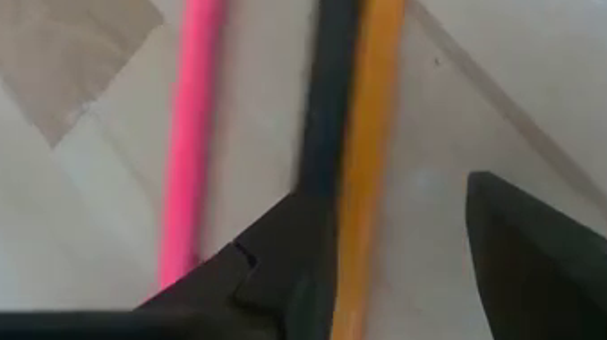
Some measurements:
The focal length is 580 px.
fingertip distance (the pink pen at pixel <201, 36>):
5.8 cm
gap fingertips the black pen at pixel <342, 20>:
3.7 cm
the orange pencil at pixel <382, 72> offset above or below gripper aim (wrist camera):
up: 1.8 cm
gripper advance to level with the orange pencil at pixel <382, 72>:
1.6 cm
